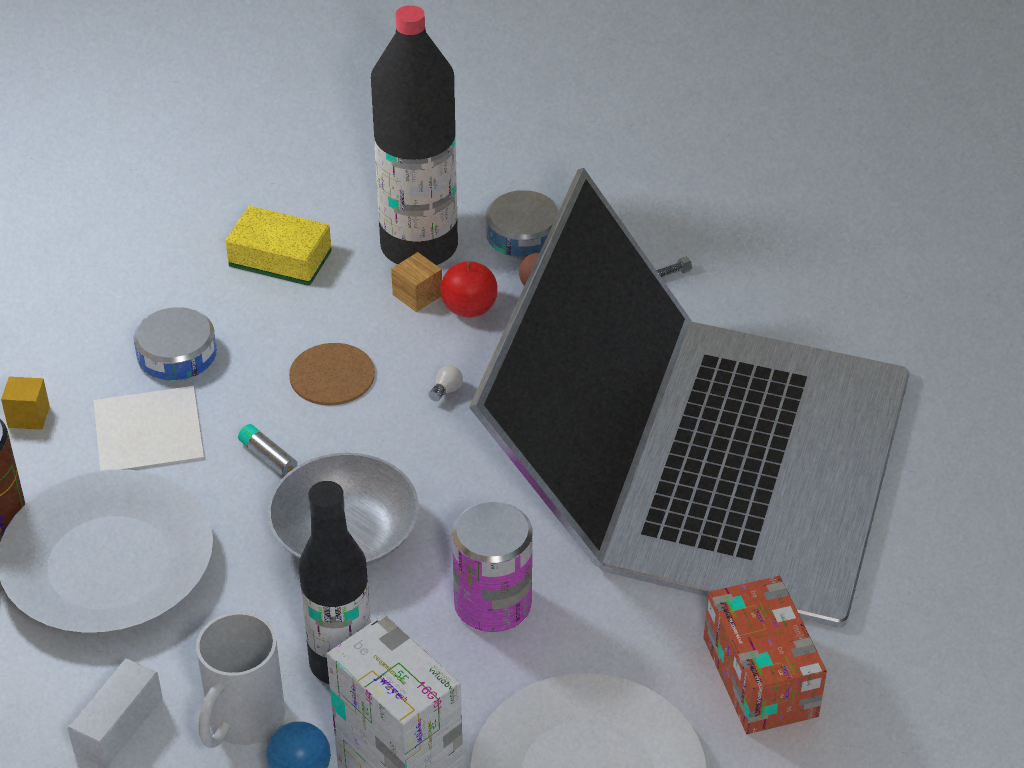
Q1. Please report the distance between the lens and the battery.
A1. about 2.10 m

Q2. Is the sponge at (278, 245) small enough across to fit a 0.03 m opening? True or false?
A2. false

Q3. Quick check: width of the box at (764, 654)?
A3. about 0.09 m

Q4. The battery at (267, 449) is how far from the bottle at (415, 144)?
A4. about 0.36 m

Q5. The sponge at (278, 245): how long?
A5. about 0.11 m

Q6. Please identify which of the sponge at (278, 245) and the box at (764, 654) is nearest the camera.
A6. the box

